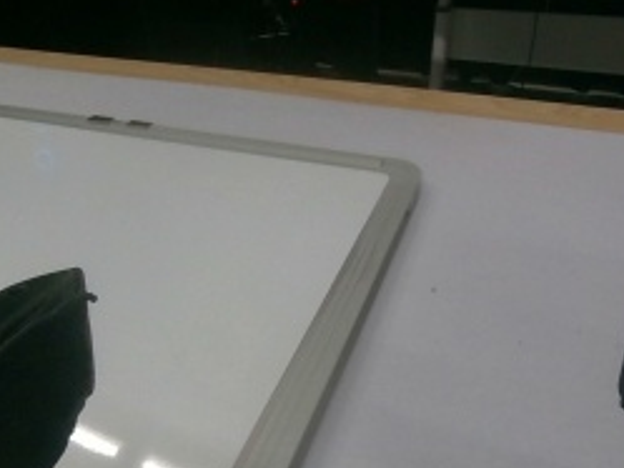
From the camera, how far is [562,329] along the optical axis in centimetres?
22.3

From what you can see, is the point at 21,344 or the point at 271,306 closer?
the point at 21,344

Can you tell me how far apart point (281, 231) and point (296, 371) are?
0.312 ft

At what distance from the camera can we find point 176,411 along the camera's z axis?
189 mm

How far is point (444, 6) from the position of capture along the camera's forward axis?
155.8cm

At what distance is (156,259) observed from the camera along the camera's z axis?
0.261m

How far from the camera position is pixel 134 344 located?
0.216m

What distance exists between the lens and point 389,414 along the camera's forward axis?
7.53 inches

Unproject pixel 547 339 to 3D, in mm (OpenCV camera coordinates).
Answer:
(95, 43, 219)

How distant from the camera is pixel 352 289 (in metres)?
0.234

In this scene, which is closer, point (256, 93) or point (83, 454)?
point (83, 454)

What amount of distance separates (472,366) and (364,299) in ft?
0.166

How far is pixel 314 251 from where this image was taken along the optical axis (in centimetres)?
26.2

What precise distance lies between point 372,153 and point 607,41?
4.506ft

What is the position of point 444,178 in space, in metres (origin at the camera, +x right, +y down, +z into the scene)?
(0.079, -0.032, 0.328)

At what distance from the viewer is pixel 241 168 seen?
330 millimetres

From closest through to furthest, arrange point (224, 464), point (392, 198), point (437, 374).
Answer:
point (224, 464), point (437, 374), point (392, 198)

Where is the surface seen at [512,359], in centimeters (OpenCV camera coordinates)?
(7.8, 4.9, 21.1)

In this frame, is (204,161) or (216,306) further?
(204,161)

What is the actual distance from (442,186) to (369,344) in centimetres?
13.5

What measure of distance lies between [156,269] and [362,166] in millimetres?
137

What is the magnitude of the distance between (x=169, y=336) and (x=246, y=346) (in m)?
0.033

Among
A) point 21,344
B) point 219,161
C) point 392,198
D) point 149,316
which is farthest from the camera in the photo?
point 219,161
